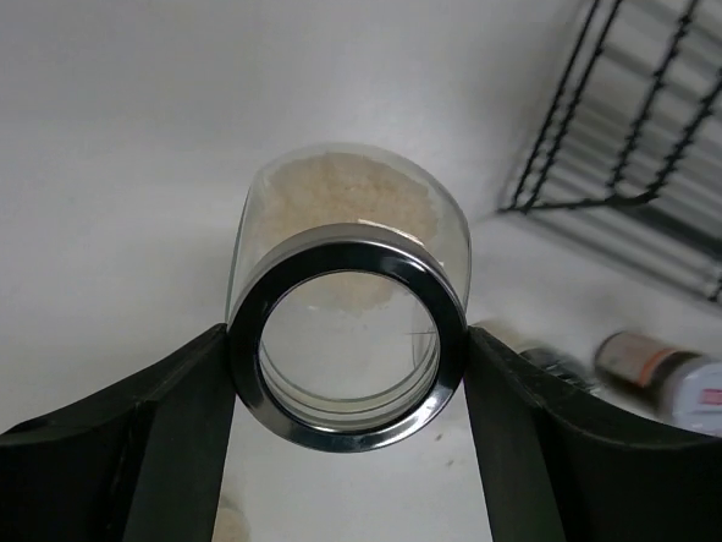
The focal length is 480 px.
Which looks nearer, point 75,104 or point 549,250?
point 75,104

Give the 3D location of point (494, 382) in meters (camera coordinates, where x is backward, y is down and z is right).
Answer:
(-0.115, 0.027, 0.033)

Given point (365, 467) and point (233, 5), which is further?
point (365, 467)

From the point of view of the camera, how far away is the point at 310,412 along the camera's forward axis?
0.475 ft

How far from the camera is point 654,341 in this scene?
386 millimetres

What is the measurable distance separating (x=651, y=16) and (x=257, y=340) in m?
0.434

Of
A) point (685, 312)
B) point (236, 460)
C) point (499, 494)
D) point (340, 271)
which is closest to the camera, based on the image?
point (499, 494)

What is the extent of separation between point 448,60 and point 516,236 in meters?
0.150

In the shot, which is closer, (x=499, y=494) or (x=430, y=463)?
(x=499, y=494)

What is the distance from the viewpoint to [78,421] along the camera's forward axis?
0.247 feet

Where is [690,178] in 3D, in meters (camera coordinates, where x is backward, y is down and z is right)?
(-0.407, -0.081, 0.287)

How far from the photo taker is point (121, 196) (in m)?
0.353

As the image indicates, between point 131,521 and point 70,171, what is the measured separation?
33.7 centimetres

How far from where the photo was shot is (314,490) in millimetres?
398

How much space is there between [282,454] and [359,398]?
27.1cm

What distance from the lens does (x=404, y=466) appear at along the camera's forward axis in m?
0.406

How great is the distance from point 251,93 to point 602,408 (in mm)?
339

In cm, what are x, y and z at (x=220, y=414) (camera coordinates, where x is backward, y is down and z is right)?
(-12.6, 3.8, -3.7)

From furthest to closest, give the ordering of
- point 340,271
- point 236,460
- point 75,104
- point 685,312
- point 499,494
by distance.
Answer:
point 685,312, point 236,460, point 75,104, point 340,271, point 499,494

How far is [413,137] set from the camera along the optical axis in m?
0.376

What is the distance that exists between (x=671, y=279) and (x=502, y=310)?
0.162 meters

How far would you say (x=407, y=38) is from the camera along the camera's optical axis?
1.204ft

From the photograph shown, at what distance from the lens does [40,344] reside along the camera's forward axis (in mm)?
356
